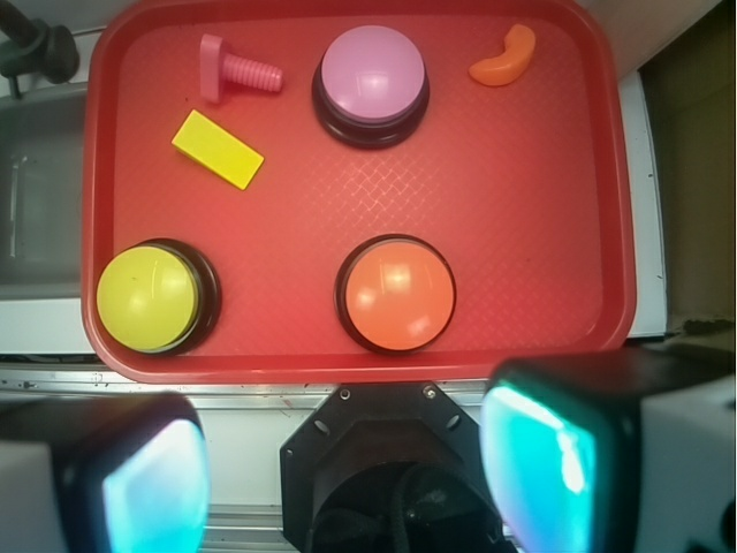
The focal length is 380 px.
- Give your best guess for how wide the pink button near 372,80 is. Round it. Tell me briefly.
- About 7 centimetres, judging by the image.
